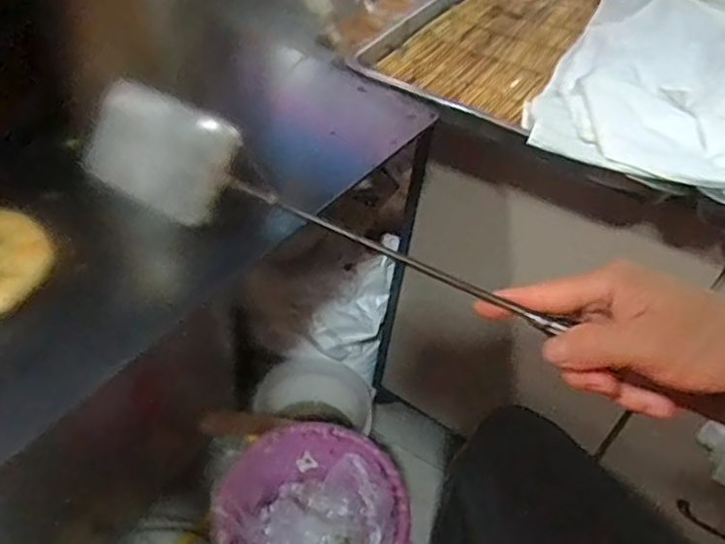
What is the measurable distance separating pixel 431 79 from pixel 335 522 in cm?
66.1

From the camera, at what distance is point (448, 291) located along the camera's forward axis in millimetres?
1041

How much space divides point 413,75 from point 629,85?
0.240m

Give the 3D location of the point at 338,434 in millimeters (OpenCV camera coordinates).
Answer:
(-37, 249, 976)

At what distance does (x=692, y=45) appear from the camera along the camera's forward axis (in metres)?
0.818

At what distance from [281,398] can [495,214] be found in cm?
56.3

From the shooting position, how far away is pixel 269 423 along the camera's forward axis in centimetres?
101.7

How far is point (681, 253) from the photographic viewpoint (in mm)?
765

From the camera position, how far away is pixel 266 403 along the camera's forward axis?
47.04 inches

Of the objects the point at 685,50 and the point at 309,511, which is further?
the point at 309,511

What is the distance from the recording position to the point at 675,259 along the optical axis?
77.5 cm

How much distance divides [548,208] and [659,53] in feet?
0.748

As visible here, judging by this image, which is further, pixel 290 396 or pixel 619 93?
pixel 290 396

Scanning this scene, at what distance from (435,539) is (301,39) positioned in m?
0.830

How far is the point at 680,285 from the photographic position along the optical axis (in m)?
0.367

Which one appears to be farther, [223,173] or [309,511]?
[309,511]

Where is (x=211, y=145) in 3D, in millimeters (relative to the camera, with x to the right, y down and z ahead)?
(-103, -86, 432)

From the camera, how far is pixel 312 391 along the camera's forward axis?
1.212 meters

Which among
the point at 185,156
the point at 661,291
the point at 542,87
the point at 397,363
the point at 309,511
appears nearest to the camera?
the point at 661,291

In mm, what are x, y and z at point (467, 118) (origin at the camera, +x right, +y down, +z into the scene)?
(108, -159, 669)

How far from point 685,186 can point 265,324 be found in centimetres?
75.2

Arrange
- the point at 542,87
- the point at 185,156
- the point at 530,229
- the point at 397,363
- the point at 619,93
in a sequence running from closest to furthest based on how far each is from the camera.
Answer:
the point at 185,156 → the point at 619,93 → the point at 542,87 → the point at 530,229 → the point at 397,363

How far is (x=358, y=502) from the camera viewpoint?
37.11 inches
